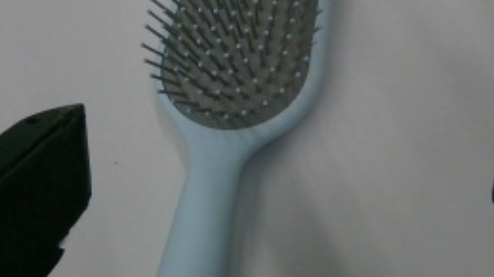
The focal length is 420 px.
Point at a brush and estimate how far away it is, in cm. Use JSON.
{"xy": [239, 2], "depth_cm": 16.7}
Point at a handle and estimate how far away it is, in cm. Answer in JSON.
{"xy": [191, 272], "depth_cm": 14.0}
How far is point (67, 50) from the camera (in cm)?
20.5
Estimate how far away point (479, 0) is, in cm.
18.1
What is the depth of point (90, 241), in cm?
17.0
